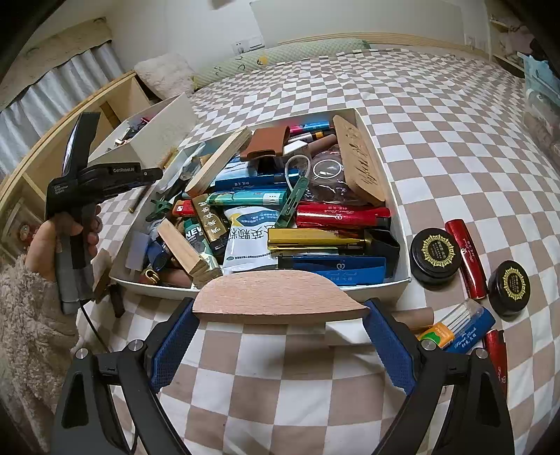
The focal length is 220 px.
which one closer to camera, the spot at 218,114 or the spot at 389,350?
the spot at 389,350

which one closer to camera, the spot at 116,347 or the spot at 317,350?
the spot at 317,350

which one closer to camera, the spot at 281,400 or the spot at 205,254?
the spot at 281,400

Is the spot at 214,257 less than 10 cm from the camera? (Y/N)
N

